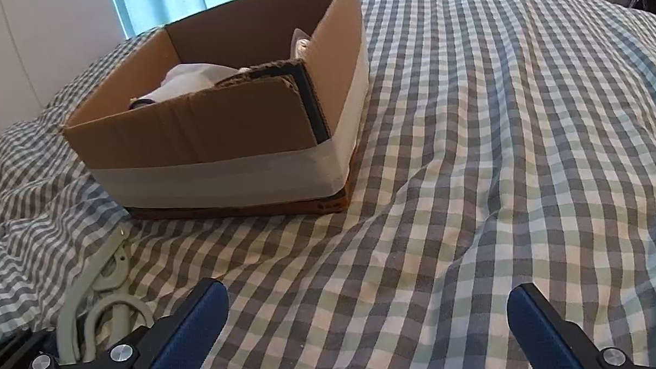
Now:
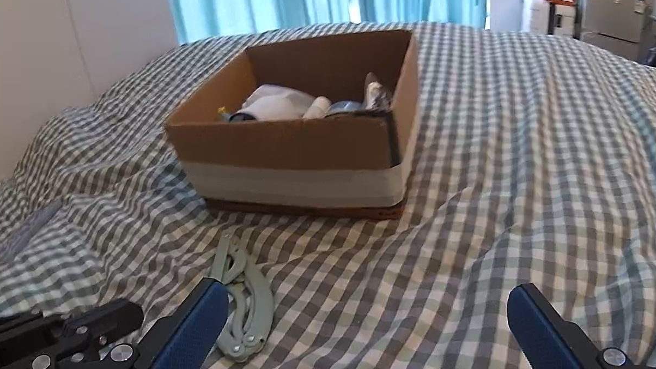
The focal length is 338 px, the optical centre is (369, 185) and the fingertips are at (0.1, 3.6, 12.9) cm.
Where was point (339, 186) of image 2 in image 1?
[258, 177]
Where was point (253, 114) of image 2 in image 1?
[152, 98]
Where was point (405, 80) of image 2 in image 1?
[329, 26]
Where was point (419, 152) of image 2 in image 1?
[370, 121]
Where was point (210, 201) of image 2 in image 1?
[132, 211]
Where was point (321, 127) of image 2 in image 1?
[214, 99]
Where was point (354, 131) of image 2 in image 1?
[256, 98]
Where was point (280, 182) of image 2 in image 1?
[188, 180]
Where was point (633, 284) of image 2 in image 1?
out of view
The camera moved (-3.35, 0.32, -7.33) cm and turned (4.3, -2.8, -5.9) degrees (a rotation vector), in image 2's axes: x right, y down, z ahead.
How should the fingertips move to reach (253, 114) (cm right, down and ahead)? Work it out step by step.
Same point in image 1: (152, 98)
Lens distortion: too large to triangulate
Depth by eye ≈ 28.5 cm
Right of the camera ≈ -10.4 cm
Down from the camera ≈ -6.4 cm
Offset = (right, down, depth) − fingertips = (-10.4, -6.4, 28.5) − (0.1, 3.6, 12.9) = (-10.5, -10.0, 15.6) cm
Between the fingers? no
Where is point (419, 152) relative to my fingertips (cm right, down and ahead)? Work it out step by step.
Same point in image 1: (370, 121)
Lens distortion: small
With the camera's turn undone = (370, 121) rotated by (-4.3, 2.8, 5.9) degrees = (392, 148)
Parallax in x = 392 − 419 = -27 px
Pixels from centre = 392 − 369 = 23 px
Depth = (focal length × move right − pixels from centre × move ahead) / parallax = (338 × (-3.35) − 23 × (-7.33)) / (-27) = (-1132.3 − (-168.59)) / (-27) = -963.71 / (-27) = 35.7 cm
Right of the camera = (x − centre x) × depth / focal length = (419 − 369) × 35.7 / 338 = 5.3 cm
Down from the camera = (y − centre y) × depth / focal length = (152 − 185) × 35.7 / 338 = -3.5 cm
Offset = (right, down, depth) − fingertips = (5.3, -3.5, 35.7) − (0.1, 3.6, 12.9) = (5.2, -7.1, 22.8) cm
Between the fingers? no
